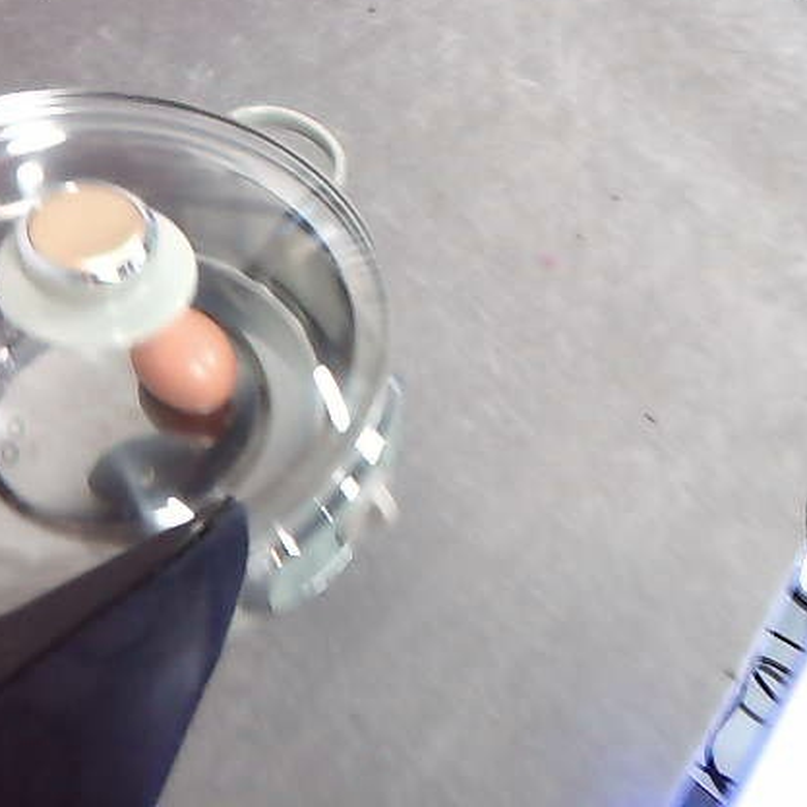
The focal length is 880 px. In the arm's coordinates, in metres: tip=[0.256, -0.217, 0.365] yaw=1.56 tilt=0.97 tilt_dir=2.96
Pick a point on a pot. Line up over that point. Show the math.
Pot: pixel (314, 537)
Where the gripper would land: below the image
Offset right in the image: about -0.036 m
Offset up in the image: about 0.088 m
Image right, in the arm's axes = (cos(yaw), sin(yaw)) = (cos(1.56), sin(1.56)) = (0.011, 1.000)
Image up, in the arm's axes = (-sin(yaw), cos(yaw)) = (-1.000, 0.011)
Move = offset right * image right + offset up * image up = -0.036 * (0.011, 1.000) + 0.088 * (-1.000, 0.011) = (-0.088, -0.035) m
Goal = tip + move = (0.256, -0.217) + (-0.088, -0.035) = (0.168, -0.252) m
Distance to move = sqrt((-0.088)^2 + (-0.035)^2) = 0.095 m
Lined up before moving (within 0.02 m)? 0.095 >= 0.02, so no
